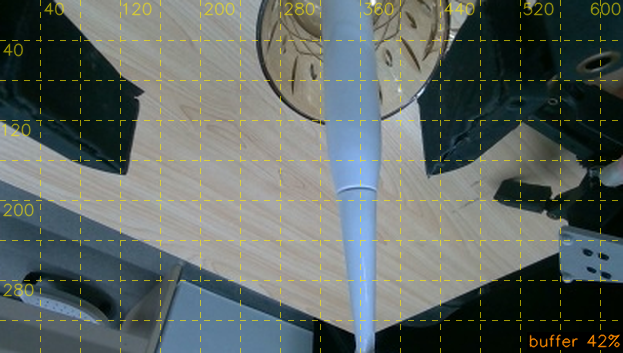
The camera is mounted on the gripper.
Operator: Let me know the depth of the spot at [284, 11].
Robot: 0.192 metres.
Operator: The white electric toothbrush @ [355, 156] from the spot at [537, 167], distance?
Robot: 0.255 metres.
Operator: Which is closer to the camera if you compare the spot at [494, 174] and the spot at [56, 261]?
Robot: The spot at [494, 174].
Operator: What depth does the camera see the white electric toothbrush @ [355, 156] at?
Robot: 0.131 metres.
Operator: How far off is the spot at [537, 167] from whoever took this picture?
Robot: 0.304 metres.
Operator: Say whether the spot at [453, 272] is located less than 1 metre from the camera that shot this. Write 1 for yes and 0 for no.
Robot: 1
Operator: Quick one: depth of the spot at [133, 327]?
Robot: 1.401 metres.
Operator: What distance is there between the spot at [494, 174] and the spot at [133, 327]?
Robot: 1.559 metres.
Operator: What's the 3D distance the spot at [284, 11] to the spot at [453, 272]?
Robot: 0.357 metres.
